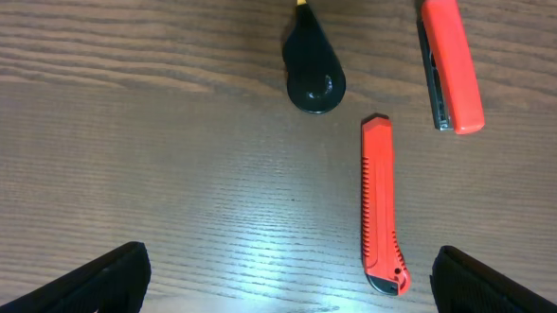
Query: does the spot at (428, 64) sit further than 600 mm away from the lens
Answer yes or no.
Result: no
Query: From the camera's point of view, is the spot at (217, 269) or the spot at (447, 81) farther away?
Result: the spot at (217, 269)
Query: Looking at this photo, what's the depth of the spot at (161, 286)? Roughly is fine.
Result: about 280 mm
